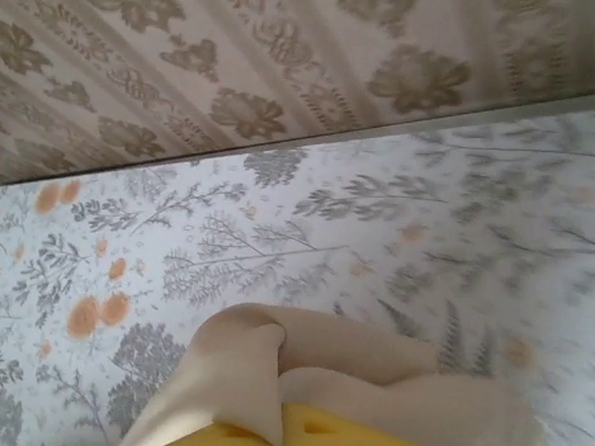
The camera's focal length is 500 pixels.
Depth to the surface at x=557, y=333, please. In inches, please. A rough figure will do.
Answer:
10 in
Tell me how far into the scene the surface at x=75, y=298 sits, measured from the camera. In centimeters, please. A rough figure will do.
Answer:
46 cm
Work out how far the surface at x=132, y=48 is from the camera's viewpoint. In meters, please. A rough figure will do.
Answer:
0.36 m
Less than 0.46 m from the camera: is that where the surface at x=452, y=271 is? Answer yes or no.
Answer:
Yes
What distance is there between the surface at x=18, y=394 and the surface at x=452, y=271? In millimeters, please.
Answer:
404 mm
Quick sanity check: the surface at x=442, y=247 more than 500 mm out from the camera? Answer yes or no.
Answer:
No
